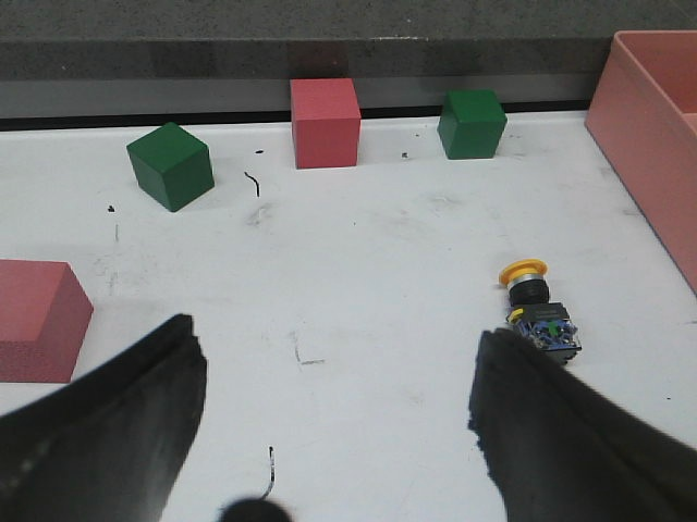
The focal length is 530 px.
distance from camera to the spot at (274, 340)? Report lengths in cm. Estimated at 39.9cm.
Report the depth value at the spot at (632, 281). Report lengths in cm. Somewhere near 46.0cm.
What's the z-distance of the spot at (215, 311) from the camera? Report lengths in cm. Approximately 41.2cm.
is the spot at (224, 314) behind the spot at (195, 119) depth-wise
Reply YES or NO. NO
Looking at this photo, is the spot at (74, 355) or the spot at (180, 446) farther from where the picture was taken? The more distant is the spot at (74, 355).
